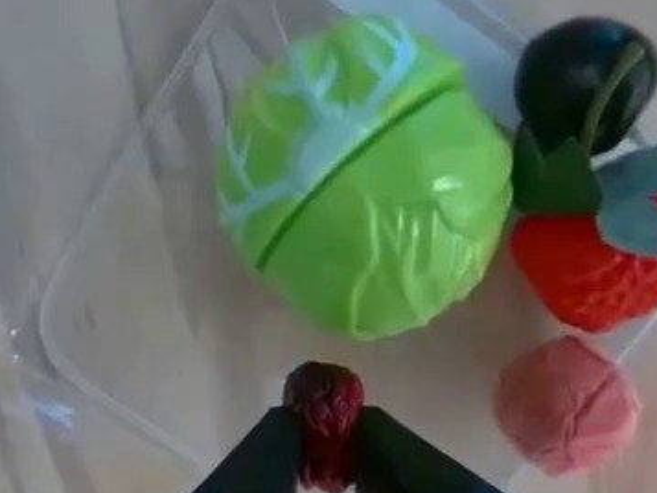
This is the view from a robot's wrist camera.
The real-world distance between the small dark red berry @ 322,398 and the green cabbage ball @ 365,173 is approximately 4 centimetres.
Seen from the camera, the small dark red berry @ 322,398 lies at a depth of 10 centimetres.
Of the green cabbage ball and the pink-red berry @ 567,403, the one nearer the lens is the green cabbage ball.
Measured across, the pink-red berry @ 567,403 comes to 3 centimetres.
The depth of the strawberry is 11 centimetres.
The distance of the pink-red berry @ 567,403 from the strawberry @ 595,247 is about 4 centimetres.
